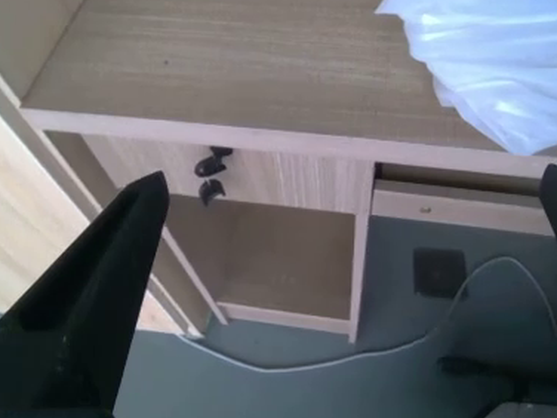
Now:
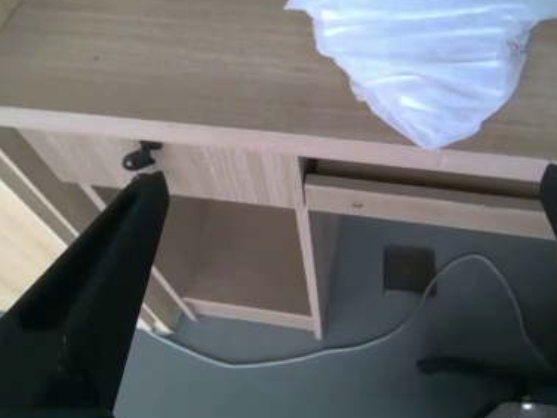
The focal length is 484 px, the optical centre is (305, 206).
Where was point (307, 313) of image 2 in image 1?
[344, 317]
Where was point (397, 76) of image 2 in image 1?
[493, 81]
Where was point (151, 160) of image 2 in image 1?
[222, 167]
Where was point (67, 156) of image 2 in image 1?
[129, 162]
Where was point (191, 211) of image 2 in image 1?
[225, 214]
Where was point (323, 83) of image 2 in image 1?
[404, 88]
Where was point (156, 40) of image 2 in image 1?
[225, 44]
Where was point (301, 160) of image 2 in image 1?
[375, 166]
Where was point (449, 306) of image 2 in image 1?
[482, 308]
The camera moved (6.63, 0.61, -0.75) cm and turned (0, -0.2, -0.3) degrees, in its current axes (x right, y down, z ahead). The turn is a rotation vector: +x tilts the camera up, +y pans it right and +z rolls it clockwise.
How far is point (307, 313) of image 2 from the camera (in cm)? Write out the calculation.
Same point in image 1: (344, 317)
Lens distortion: small
With the camera's turn undone = (344, 317) rotated by (0, 0.2, 0.3) degrees = (345, 317)
Shift in x = 345 − 307 = 38 px
Pixels from centre = 345 − 305 = 40 px
Depth = (focal length × move right − pixels from centre × move ahead) / shift = (484 × 6.63 − 40 × (-0.75)) / 38 = (3208.92 − (-30)) / 38 = 3238.92 / 38 = 85.2 cm
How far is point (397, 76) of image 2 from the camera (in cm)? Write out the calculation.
Same point in image 1: (493, 81)
Lens distortion: small
With the camera's turn undone = (493, 81) rotated by (0, 0.2, 0.3) degrees = (496, 82)
Shift in x = 496 − 397 = 99 px
Pixels from centre = 496 − 305 = 191 px
Depth = (focal length × move right − pixels from centre × move ahead) / shift = (484 × 6.63 − 191 × (-0.75)) / 99 = (3208.92 − (-143.25)) / 99 = 3352.17 / 99 = 33.9 cm
